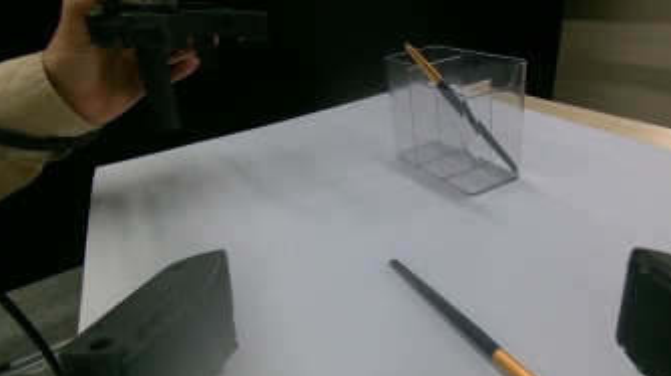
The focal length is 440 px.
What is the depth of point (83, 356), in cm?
5.0
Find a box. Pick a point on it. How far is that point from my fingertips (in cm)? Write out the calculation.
Where the fingertips would meet: pixel (421, 265), depth ≈ 11.2 cm
Box: pixel (457, 115), depth ≈ 34.7 cm
Ahead = object depth − fingertip depth = 34.7 − 11.2 = 23.5 cm
Right of the fingertips ≈ 4.7 cm
Down from the fingertips ≈ -10.5 cm
Total distance = √(ahead² + right² + down²) = √(23.5² + 4.7² + (-10.5)²) = 26.2 cm
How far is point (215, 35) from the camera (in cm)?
39.9
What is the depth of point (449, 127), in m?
0.362
